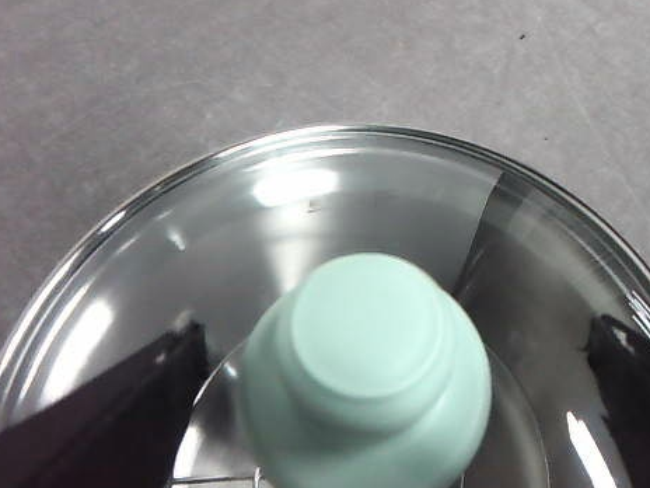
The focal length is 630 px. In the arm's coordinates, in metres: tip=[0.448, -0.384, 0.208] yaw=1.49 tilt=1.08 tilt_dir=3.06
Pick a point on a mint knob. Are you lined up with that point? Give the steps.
Mint knob: pixel (367, 382)
Going straight down, the gripper lands at: (403, 338)
Error right in the image ≈ -0.006 m
Error up in the image ≈ -0.014 m
Image right, in the arm's axes = (cos(yaw), sin(yaw)) = (cos(1.49), sin(1.49)) = (0.081, 0.997)
Image up, in the arm's axes = (-sin(yaw), cos(yaw)) = (-0.997, 0.081)
Move = error right × image right + error up × image up = -0.006 × (0.081, 0.997) + (-0.014) × (-0.997, 0.081) = (0.013, -0.007) m
New position = tip + move = (0.448, -0.384) + (0.013, -0.007) = (0.461, -0.391) m
Distance to move = √(0.013² + (-0.007)²) = 0.015 m
Lined up (within 0.02 m)? 0.015 < 0.02, so yes
